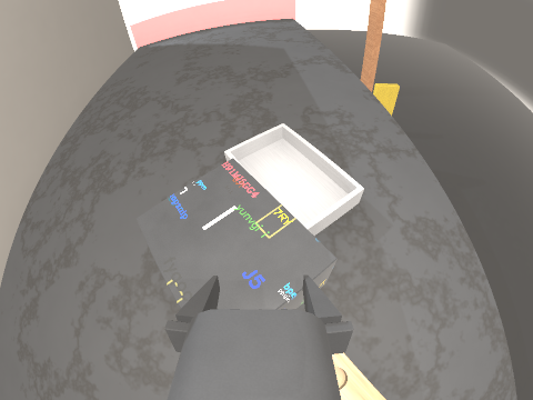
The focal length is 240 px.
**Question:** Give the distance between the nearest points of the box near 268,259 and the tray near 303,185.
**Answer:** ~0.2 inches.

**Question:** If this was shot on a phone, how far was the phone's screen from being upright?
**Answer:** ~53 deg.

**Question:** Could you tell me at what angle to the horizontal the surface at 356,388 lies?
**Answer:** ~0 deg.

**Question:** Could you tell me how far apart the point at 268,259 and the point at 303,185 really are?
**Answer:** ~5.2 inches.

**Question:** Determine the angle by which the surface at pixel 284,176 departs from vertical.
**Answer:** ~90 deg.

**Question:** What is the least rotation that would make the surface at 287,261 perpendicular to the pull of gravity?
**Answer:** ~0 deg.

